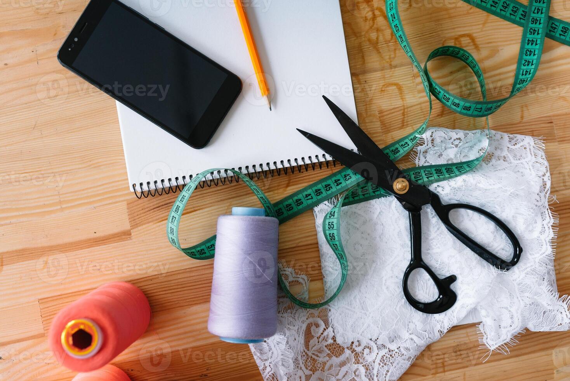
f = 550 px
Comparing how far the black spiral binding near (230, 177) and the orange thread spool near (99, 326) are from the camera, the farther is the black spiral binding.
The tailor scissors near (414, 208) have a depth from the camera of 478 millimetres.
The point at (501, 287) appears at a camera distance of 494 millimetres.
The range from the camera to the black scissor handle near (419, 263) is 485 millimetres.
The Euclidean distance from the black scissor handle near (419, 263) to the tailor scissors near (414, 208) measures 49 millimetres.
The distance between the camera and the purple thread spool near (244, 277) comes out to 449 millimetres.
In this image, the depth of the scissor blade near (354, 161) is roughly 469 millimetres.
